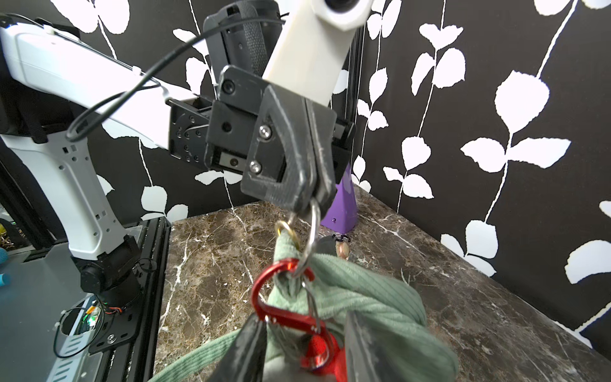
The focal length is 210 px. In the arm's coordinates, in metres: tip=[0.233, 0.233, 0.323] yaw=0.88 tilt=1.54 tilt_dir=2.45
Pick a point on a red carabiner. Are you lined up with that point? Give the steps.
Red carabiner: pixel (272, 314)
Going straight down, the gripper lands at: (304, 318)
Offset right in the image ~ -0.013 m
Offset up in the image ~ -0.005 m
Image right, in the arm's axes = (cos(yaw), sin(yaw)) = (cos(0.88), sin(0.88)) = (0.637, 0.771)
Image up, in the arm's axes = (-sin(yaw), cos(yaw)) = (-0.771, 0.637)
Move = offset right * image right + offset up * image up = -0.013 * (0.637, 0.771) + (-0.005) * (-0.771, 0.637) = (-0.004, -0.013) m
Target = tip + move = (0.233, 0.233) + (-0.004, -0.013) = (0.229, 0.220) m
Distance to move = sqrt((-0.004)**2 + (-0.013)**2) = 0.014 m
Lined up (within 0.02 m)? 0.014 < 0.02, so yes
